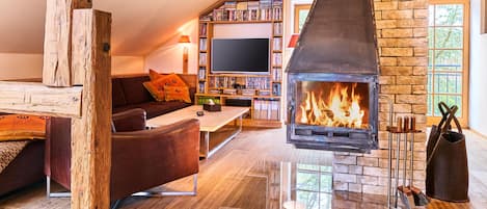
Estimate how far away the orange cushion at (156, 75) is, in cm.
638.1
